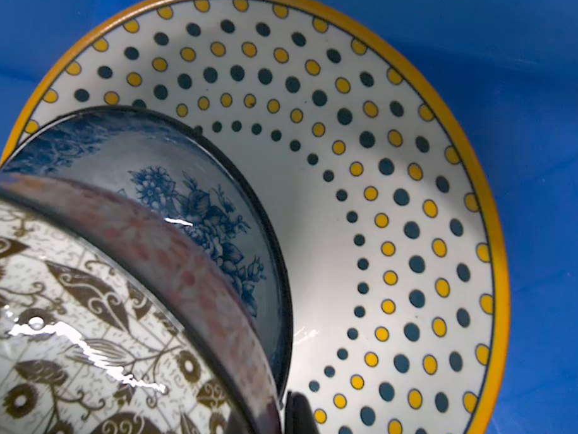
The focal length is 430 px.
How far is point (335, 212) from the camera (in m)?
0.171
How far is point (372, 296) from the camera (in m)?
0.168
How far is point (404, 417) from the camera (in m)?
0.157
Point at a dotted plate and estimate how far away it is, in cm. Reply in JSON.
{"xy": [342, 136], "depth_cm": 16.7}
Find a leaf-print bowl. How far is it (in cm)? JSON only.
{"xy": [14, 352], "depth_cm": 13.5}
